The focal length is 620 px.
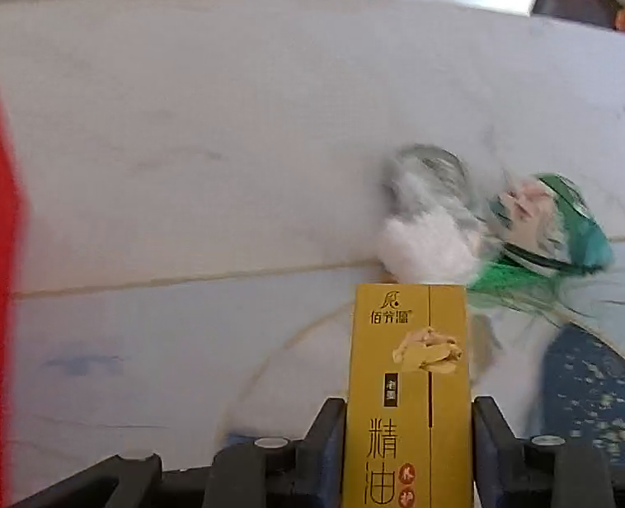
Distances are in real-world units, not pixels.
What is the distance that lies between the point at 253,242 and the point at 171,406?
0.336 feet

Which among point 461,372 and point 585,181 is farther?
point 585,181

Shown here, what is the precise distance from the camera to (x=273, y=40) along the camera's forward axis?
0.456 meters

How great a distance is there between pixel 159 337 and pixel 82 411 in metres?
0.052

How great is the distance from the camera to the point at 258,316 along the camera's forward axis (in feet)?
0.987

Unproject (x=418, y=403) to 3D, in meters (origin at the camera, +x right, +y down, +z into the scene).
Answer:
(0.024, 0.035, 0.140)

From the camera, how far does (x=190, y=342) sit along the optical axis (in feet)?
0.942

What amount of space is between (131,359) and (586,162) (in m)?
0.334

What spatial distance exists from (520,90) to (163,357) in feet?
1.133

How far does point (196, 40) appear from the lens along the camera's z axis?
44.7cm

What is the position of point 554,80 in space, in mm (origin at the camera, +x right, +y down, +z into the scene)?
(201, -149, 479)

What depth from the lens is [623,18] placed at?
2.287 m

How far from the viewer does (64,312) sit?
288 mm

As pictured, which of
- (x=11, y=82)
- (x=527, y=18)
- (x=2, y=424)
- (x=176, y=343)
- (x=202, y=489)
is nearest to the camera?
(x=202, y=489)

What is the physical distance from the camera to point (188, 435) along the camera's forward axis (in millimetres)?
257

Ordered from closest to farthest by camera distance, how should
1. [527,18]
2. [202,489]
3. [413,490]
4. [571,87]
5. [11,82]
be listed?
[202,489] < [413,490] < [11,82] < [571,87] < [527,18]

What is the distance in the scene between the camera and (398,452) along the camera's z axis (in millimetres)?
133

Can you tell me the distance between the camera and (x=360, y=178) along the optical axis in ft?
1.217

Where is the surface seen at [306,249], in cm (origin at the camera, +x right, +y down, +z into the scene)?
(-0.3, -0.2, 33.1)

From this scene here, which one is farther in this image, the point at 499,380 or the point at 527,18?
the point at 527,18

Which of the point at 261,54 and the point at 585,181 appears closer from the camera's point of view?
the point at 585,181

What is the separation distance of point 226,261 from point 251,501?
0.241 m

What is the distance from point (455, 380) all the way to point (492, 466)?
41mm
